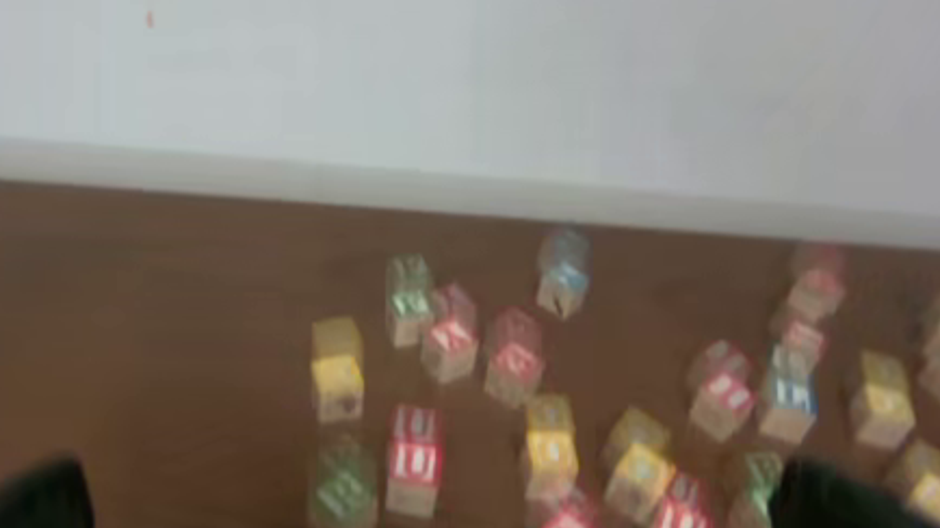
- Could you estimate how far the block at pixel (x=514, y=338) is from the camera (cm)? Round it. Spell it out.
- Fifty centimetres
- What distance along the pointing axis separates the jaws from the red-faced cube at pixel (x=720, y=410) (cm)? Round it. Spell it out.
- Thirty-two centimetres
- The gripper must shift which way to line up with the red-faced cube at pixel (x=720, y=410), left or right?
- Right
